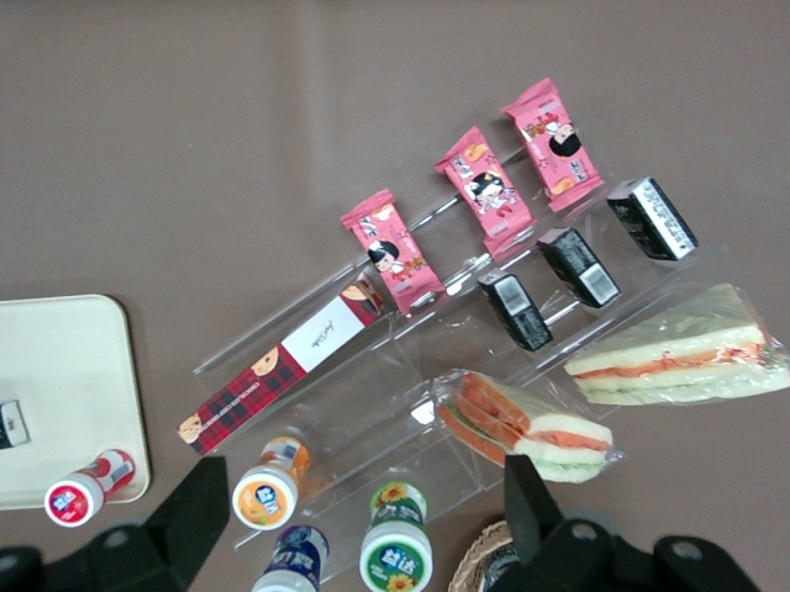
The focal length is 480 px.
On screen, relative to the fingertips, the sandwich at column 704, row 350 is higher.
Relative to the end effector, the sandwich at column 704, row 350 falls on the right.
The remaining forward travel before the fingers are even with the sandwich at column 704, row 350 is 0.171 m.
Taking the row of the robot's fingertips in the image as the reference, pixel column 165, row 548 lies below it.
